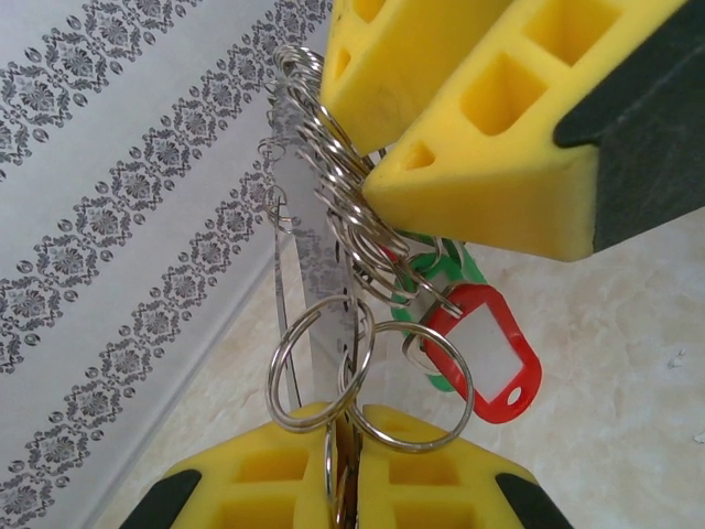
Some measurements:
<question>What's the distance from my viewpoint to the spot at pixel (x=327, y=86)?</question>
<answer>3.5 in.</answer>
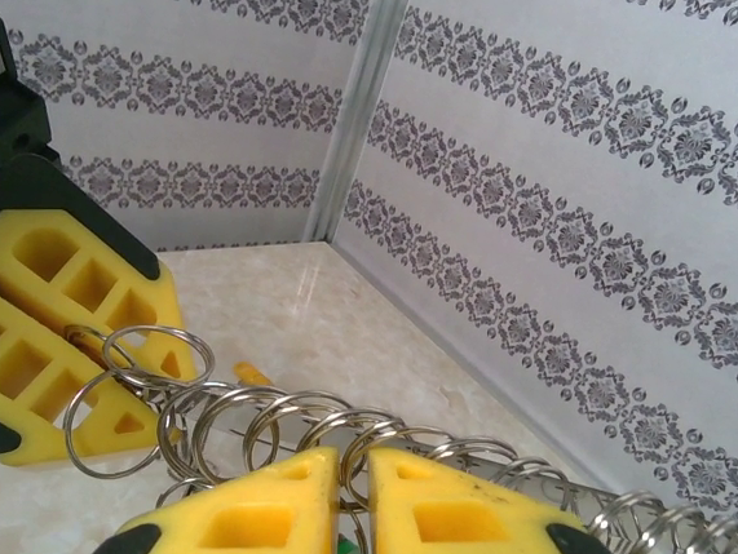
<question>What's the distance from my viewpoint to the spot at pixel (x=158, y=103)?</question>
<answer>24.7 in.</answer>
